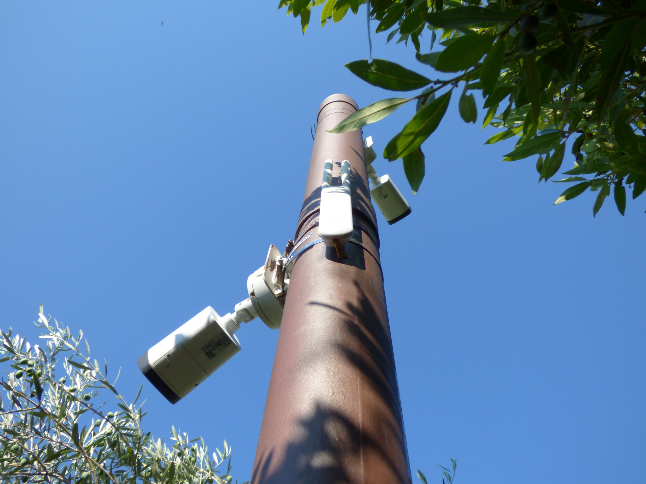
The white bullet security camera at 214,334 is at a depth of 0.777 m.
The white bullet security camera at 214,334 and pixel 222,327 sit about 0.015 m from each other.
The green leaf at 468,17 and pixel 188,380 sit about 0.616 m from each other.
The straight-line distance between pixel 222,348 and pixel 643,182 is 0.627 m.
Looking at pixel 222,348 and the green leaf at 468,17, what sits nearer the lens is the green leaf at 468,17.
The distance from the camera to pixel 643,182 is 0.674 m.
